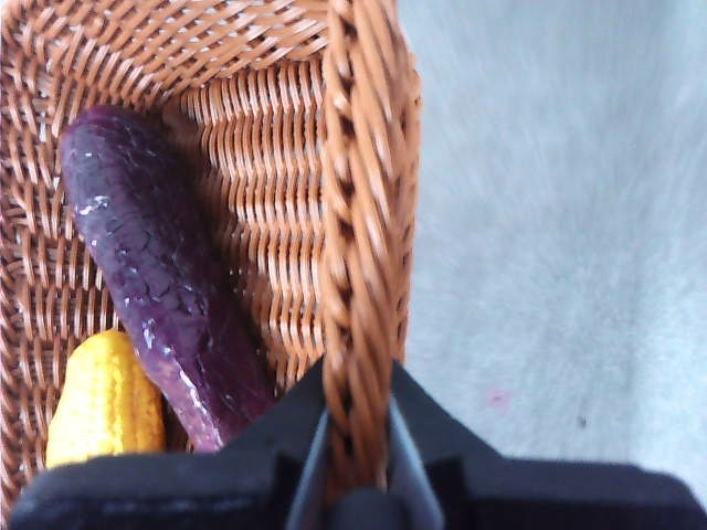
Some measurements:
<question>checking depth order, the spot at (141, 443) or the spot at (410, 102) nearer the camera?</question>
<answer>The spot at (410, 102)</answer>
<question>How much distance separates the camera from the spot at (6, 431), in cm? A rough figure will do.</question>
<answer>21 centimeters</answer>
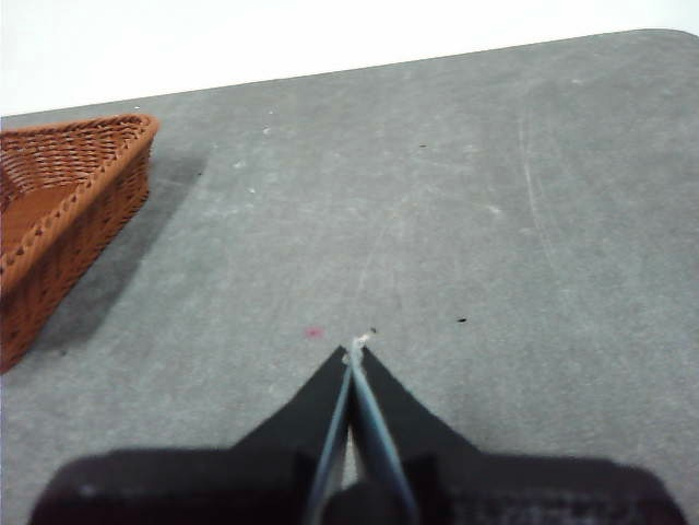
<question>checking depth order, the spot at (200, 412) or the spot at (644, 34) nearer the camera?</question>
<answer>The spot at (200, 412)</answer>
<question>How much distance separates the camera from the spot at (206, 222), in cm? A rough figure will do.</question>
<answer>41 centimeters</answer>
